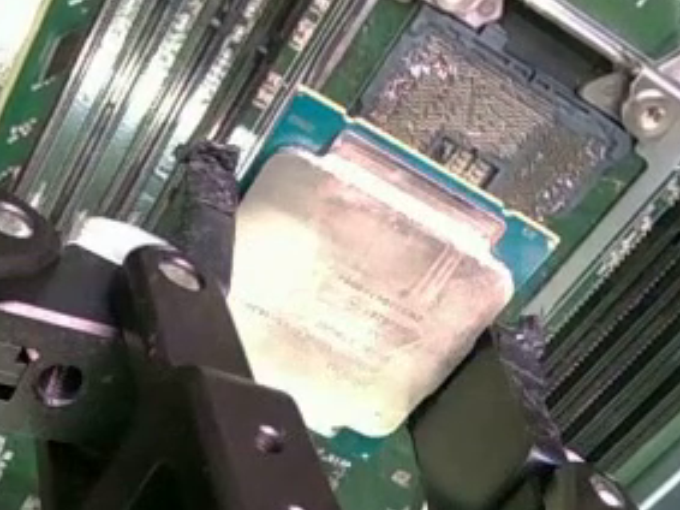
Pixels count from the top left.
I wonder if the cpu @ x=380, y=285 is further away from the camera than the spot at x=195, y=345. True or false? -> true
I want to know how far the spot at x=416, y=239 is from the cpu @ x=380, y=285. -> It comes to 9 mm.
Ranking the spot at x=635, y=10 and the spot at x=279, y=489 by distance from the camera, which comes out farther? -> Farther: the spot at x=635, y=10
